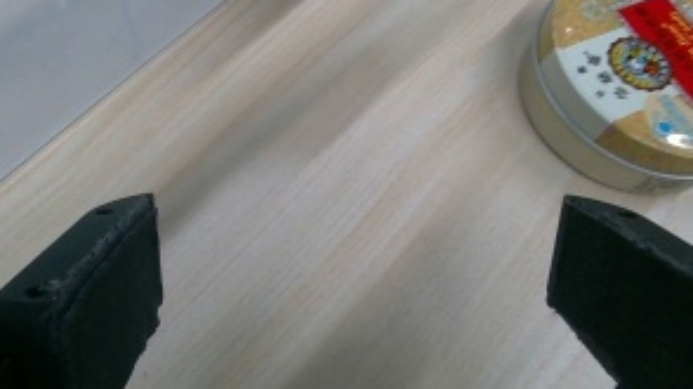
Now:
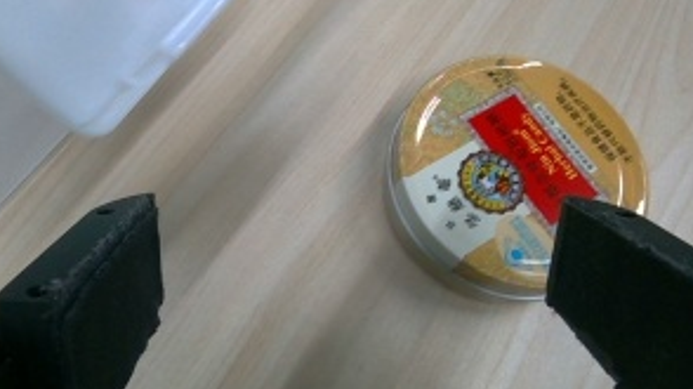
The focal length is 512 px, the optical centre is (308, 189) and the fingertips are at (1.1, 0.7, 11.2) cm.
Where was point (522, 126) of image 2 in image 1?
[670, 21]
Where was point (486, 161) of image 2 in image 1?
[635, 46]
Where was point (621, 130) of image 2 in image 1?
out of view
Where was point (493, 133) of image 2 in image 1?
[643, 23]
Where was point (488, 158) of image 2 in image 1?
[637, 44]
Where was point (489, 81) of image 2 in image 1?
out of view
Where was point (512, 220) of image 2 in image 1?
[660, 98]
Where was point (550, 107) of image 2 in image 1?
out of view
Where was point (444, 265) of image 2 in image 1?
[589, 132]
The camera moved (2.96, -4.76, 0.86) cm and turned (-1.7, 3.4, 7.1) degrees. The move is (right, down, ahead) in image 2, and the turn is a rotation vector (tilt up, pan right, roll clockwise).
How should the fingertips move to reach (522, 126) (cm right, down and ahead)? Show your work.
In image 1: (670, 21)
Lens distortion: small
Corrected for the turn = (670, 21) rotated by (1.7, -3.4, -7.1) degrees = (607, -30)
Disparity in y = -30 - 126 = -156 px
Pixels from centre = -30 - 189 = -219 px
Depth = (focal length * move down - pixels from centre * move ahead) / disparity = (512 * (-4.76) - (-219) * 0.86) / (-156) = (-2437.12 - (-188.34)) / (-156) = -2248.78 / (-156) = 14.4 cm
Right of the camera = (x - centre x) * depth / focal length = (522 - 308) * 14.4 / 512 = 6.0 cm
Down from the camera = (y - centre y) * depth / focal length = (126 - 189) * 14.4 / 512 = -1.8 cm
From the fingertips = (right, down, depth) - fingertips = (6.0, -1.8, 14.4) - (1.1, 0.7, 11.2) = (4.9, -2.5, 3.2) cm
Between the fingers? no
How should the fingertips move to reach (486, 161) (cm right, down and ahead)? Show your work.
In image 1: (635, 46)
Lens distortion: small
Corrected for the turn = (635, 46) rotated by (1.7, -3.4, -7.1) degrees = (576, -2)
Disparity in y = -2 - 161 = -163 px
Pixels from centre = -2 - 189 = -191 px
Depth = (focal length * move down - pixels from centre * move ahead) / disparity = (512 * (-4.76) - (-191) * 0.86) / (-163) = (-2437.12 - (-164.26)) / (-163) = -2272.86 / (-163) = 13.9 cm
Right of the camera = (x - centre x) * depth / focal length = (486 - 308) * 13.9 / 512 = 4.8 cm
Down from the camera = (y - centre y) * depth / focal length = (161 - 189) * 13.9 / 512 = -0.8 cm
From the fingertips = (right, down, depth) - fingertips = (4.8, -0.8, 13.9) - (1.1, 0.7, 11.2) = (3.7, -1.5, 2.7) cm
Between the fingers? no
